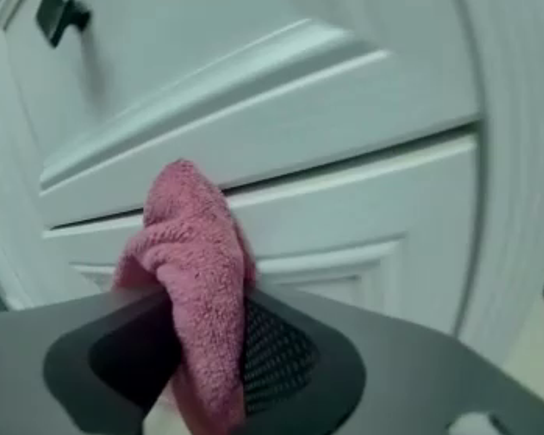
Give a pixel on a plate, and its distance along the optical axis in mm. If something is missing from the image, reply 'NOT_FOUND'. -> NOT_FOUND
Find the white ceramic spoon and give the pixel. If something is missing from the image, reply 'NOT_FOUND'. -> NOT_FOUND
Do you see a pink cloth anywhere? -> yes
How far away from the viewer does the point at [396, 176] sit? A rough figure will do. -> I'd estimate 85 mm.
